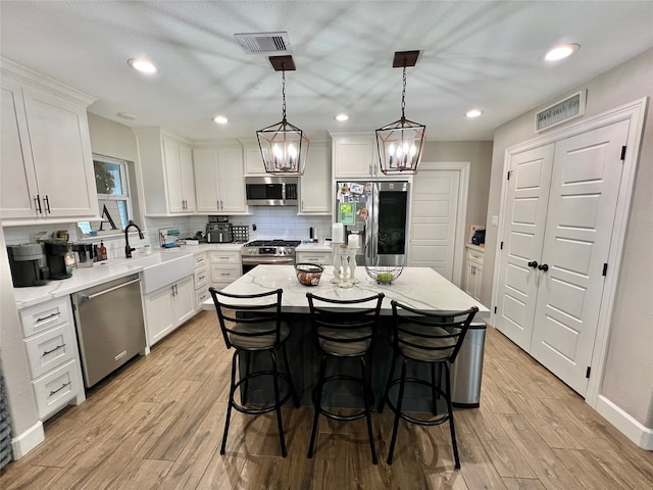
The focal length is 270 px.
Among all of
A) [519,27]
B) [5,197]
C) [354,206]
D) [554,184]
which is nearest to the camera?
[519,27]

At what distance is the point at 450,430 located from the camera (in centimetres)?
170

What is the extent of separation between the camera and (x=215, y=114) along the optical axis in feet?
9.61

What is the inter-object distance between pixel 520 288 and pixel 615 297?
0.98 metres

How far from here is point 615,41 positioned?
5.35 feet

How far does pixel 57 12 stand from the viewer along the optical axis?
138 centimetres

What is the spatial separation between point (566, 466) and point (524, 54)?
2550 mm

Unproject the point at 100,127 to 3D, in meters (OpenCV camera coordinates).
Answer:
(-2.45, -1.28, 2.96)

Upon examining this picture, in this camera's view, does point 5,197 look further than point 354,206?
No

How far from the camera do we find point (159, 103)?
8.54ft

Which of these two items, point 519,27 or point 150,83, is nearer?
point 519,27

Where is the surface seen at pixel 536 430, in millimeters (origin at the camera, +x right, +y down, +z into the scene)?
(1425, 1259, 1853)

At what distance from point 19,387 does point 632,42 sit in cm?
424

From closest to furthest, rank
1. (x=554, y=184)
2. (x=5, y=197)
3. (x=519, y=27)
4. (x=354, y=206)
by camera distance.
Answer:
(x=519, y=27), (x=5, y=197), (x=554, y=184), (x=354, y=206)

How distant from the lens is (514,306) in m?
2.97

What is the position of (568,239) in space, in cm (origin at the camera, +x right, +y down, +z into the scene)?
(202, -5, 228)

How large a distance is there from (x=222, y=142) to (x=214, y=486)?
13.1 ft

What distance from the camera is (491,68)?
196 centimetres

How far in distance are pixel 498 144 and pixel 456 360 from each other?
9.08 feet

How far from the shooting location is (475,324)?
6.16 ft

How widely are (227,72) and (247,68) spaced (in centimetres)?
18

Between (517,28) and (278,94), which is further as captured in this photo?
(278,94)

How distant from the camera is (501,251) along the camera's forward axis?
3205mm
